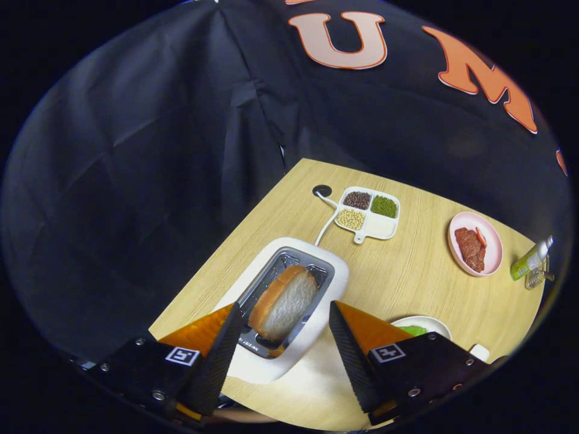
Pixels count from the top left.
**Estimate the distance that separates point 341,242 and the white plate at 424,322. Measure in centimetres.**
28 cm

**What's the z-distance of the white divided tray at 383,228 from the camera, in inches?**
17 in

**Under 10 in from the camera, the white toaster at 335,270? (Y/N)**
Y

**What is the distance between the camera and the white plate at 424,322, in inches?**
10 in

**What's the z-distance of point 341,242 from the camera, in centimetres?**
44 cm

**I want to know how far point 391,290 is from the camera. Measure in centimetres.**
34 cm

